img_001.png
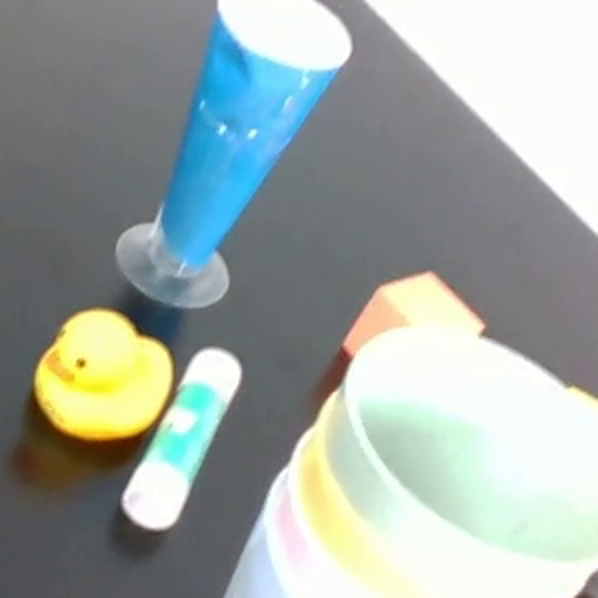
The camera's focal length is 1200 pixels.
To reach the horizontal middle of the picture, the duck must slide right.
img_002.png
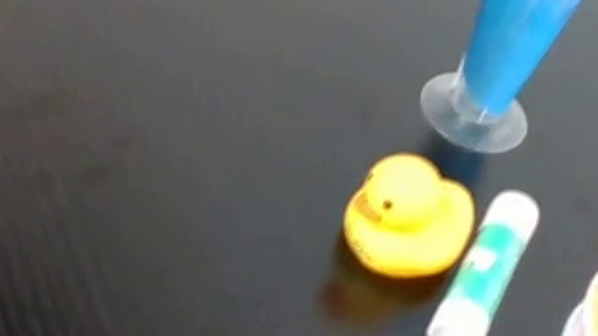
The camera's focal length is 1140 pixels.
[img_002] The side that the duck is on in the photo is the right.
